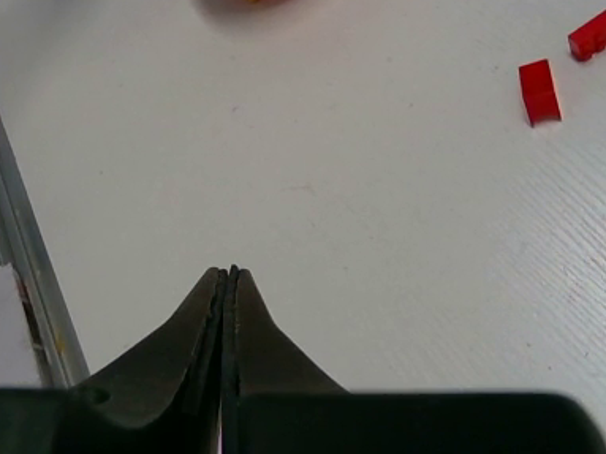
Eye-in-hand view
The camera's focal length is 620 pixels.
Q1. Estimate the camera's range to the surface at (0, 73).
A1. 65.8 cm.

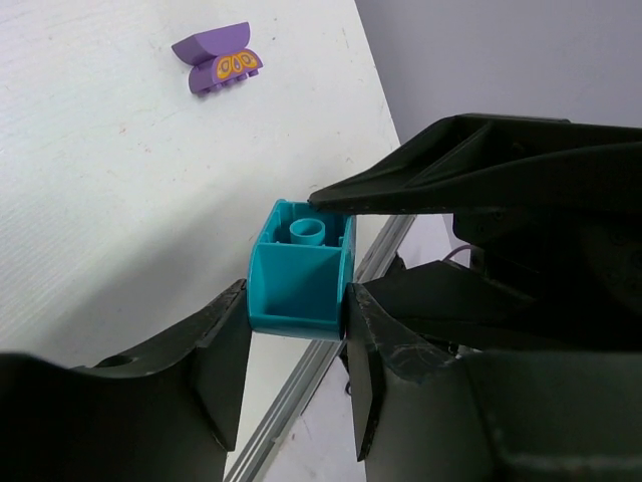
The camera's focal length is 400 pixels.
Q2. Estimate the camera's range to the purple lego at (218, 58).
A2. 31.7 cm.

